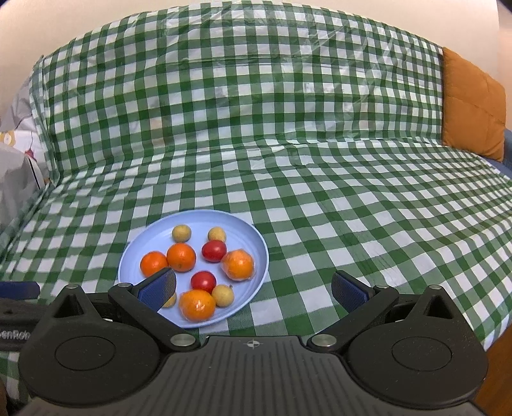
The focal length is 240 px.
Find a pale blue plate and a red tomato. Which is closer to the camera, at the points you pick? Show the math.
Pale blue plate: pixel (242, 236), depth: about 34.9 cm
Red tomato: pixel (203, 280), depth: about 26.8 cm
Depths: 26.8 < 34.9
Closer: red tomato
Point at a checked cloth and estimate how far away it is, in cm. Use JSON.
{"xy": [297, 120], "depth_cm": 64.0}
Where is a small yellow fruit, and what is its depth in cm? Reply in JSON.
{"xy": [182, 233], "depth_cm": 34.1}
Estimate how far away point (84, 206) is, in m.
0.428
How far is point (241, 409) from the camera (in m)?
0.035
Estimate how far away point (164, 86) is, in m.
0.532
